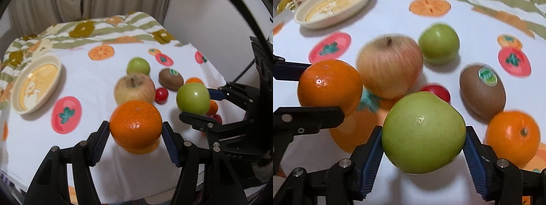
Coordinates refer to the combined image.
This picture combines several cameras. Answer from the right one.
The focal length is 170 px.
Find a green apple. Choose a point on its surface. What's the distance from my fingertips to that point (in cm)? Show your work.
Where the fingertips would meet: at (423, 133), depth: about 12.9 cm
Green apple: at (423, 133), depth: about 9.0 cm
Ahead = object depth - fingertip depth = 9.0 - 12.9 = -3.9 cm
Right of the fingertips: about 0.0 cm
Down from the fingertips: about -1.1 cm
Straight-line distance = sqrt(ahead^2 + right^2 + down^2) = sqrt((-3.9)^2 + 0.0^2 + (-1.1)^2) = 4.1 cm
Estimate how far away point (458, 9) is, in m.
0.306
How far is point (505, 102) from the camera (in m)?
0.163
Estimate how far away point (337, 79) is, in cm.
12.2
